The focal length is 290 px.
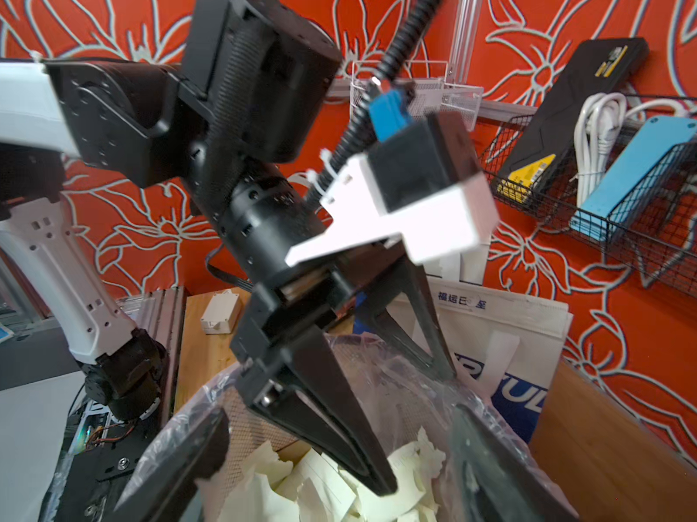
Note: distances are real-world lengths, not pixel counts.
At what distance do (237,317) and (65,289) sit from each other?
328 millimetres

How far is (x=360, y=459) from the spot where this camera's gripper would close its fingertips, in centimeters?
5.3

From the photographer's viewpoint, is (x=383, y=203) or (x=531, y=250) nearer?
(x=383, y=203)

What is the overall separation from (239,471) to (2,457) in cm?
44.3

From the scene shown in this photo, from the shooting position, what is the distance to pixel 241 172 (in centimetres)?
17.1

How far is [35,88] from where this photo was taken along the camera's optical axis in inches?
7.19

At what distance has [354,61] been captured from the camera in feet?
2.117

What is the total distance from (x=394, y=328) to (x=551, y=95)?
50.0 centimetres

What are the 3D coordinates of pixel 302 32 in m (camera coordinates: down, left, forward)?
(-0.105, 0.023, 0.140)

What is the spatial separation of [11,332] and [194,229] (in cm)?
40.2

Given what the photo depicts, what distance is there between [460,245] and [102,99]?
20.7cm

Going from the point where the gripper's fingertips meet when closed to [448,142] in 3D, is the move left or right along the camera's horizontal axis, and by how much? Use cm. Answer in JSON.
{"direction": "right", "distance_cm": 3.4}

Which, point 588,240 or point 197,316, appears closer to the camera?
point 588,240

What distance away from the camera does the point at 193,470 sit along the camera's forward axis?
0.073 m

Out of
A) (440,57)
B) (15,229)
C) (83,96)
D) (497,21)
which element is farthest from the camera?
(440,57)

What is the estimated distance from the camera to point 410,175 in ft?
0.335

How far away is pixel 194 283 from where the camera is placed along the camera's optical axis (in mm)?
747

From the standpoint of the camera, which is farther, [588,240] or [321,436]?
[588,240]

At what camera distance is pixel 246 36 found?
5.08 inches

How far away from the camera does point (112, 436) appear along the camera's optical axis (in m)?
0.428

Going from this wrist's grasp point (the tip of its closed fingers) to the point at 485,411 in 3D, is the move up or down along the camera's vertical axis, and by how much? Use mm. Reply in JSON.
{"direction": "down", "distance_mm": 48}

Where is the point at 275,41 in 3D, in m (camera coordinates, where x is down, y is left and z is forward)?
(-0.094, 0.033, 0.131)

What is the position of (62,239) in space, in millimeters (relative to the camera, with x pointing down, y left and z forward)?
(-23, 336, 333)

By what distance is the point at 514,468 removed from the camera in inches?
2.74

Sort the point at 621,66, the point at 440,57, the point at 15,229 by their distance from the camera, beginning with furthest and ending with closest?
the point at 440,57
the point at 621,66
the point at 15,229

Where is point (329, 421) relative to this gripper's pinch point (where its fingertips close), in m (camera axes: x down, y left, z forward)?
(0.026, 0.008, 0.051)

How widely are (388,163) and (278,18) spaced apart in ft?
0.295
